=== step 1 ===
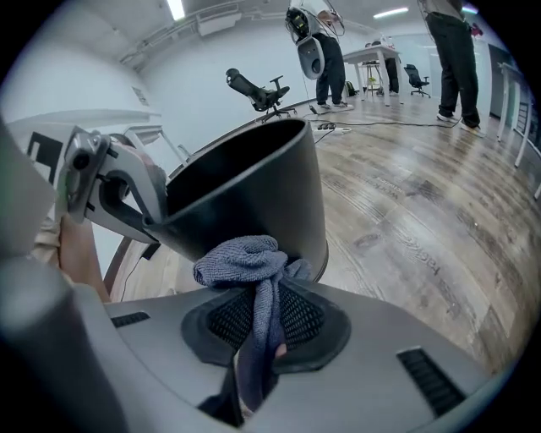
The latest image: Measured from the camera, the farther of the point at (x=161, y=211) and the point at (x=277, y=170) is the point at (x=161, y=211).
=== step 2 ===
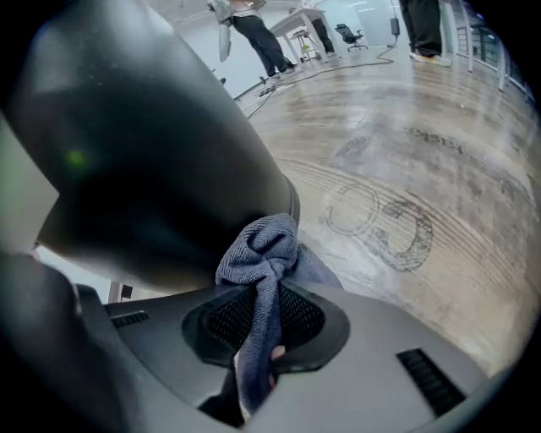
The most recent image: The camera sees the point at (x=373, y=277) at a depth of 8 cm.
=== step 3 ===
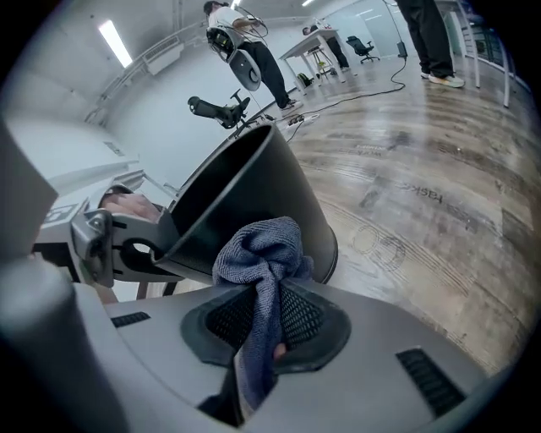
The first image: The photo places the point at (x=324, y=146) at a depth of 61 cm.
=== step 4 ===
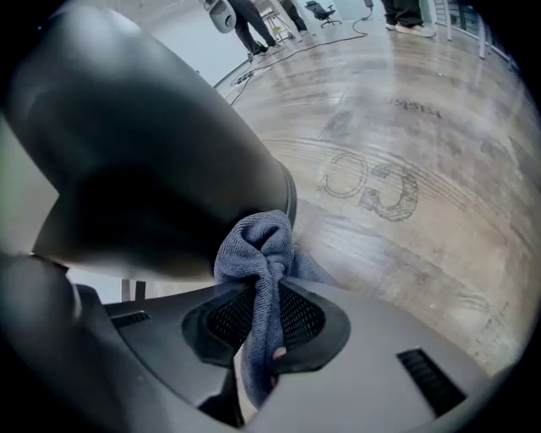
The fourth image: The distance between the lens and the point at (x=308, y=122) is 19 cm.
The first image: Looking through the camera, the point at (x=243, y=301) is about 8 cm away.
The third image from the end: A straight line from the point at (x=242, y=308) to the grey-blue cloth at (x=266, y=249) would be 5 cm long.
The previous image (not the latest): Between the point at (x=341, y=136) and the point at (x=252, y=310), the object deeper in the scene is the point at (x=341, y=136).
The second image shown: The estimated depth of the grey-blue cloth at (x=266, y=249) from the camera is 11 cm.
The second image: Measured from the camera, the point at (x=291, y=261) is 11 cm away.
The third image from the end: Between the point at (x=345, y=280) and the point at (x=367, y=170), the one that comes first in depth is the point at (x=345, y=280).
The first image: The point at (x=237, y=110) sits 256 cm from the camera.
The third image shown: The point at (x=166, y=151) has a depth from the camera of 245 cm.
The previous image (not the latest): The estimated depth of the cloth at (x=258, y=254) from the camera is 10 cm.
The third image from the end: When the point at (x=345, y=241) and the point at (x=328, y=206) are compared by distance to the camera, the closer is the point at (x=345, y=241).
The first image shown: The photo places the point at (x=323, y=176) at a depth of 44 cm.
